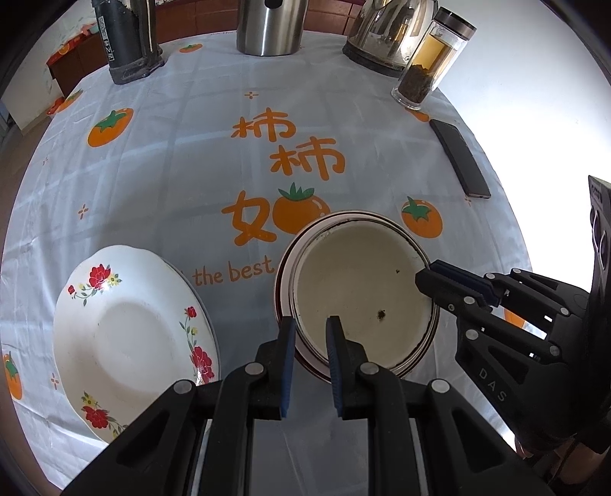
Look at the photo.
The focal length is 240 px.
(1) camera to the white floral plate at x=126, y=336 distance pls
(in cm) Leave out the unit.
Solution: 15.2
(2) delta depth the surface at x=205, y=221 vs the cream enamel bowl at x=363, y=290? (in cm) Leave out the unit.
Solution: 3.5
(3) Between the white floral plate at x=126, y=336 and the cream enamel bowl at x=363, y=290, how far is it? (in cm) Leave out the unit.
Solution: 20.6
